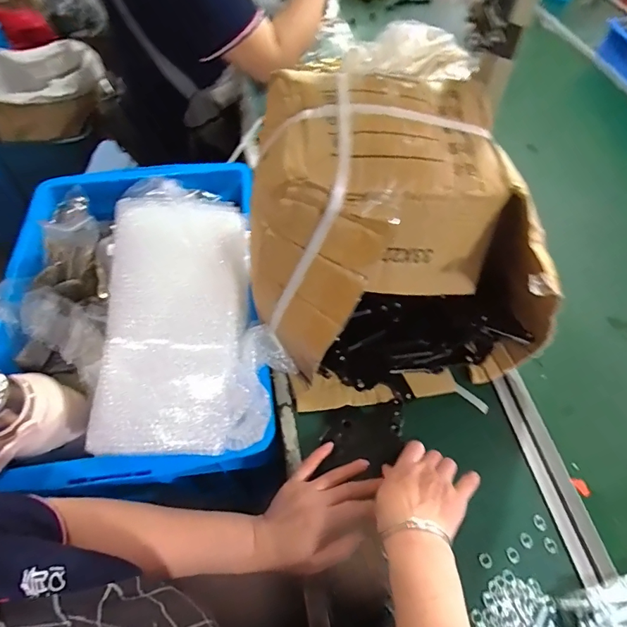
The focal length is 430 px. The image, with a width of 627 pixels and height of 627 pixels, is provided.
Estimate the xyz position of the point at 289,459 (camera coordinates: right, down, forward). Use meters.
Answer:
(-0.029, 0.177, 0.523)

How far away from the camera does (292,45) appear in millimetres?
898

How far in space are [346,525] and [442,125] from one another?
1.372 ft

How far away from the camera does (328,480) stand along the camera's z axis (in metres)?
0.48

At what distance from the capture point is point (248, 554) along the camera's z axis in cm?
45.2

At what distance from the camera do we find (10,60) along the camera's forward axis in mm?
1368

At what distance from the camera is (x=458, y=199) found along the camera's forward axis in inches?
16.15

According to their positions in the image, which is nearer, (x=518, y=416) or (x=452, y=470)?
(x=452, y=470)

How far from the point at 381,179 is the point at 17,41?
1.85 meters

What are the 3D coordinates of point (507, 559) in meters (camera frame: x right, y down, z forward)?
(0.209, 0.265, 0.464)

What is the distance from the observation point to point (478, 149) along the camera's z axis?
426mm

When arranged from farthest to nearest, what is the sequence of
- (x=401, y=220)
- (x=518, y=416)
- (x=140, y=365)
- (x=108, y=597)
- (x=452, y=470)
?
(x=518, y=416)
(x=140, y=365)
(x=452, y=470)
(x=401, y=220)
(x=108, y=597)

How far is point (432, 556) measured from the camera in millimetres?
361

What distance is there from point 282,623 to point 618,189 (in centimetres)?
96.6

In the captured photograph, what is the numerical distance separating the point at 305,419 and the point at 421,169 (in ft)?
1.08

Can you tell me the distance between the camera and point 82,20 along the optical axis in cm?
215.9

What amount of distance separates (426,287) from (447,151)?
137 mm

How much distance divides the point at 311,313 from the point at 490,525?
311mm

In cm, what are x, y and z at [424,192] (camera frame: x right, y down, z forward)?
(10.4, -11.3, 40.2)

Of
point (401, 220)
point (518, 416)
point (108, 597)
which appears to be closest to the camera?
point (108, 597)

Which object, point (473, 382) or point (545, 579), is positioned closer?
point (545, 579)

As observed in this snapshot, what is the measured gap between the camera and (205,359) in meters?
0.51
